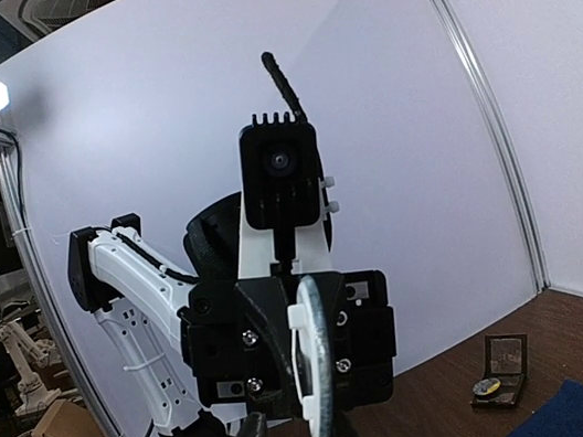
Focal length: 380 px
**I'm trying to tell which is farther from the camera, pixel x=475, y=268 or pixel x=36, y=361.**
pixel x=36, y=361

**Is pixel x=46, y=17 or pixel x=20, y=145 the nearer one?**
pixel x=20, y=145

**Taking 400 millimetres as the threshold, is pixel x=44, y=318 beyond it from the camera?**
yep

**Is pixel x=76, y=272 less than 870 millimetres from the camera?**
yep

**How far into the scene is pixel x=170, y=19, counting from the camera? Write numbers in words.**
six hundred sixty-seven millimetres

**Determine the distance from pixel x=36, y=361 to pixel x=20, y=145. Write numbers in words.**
eight hundred forty-two millimetres

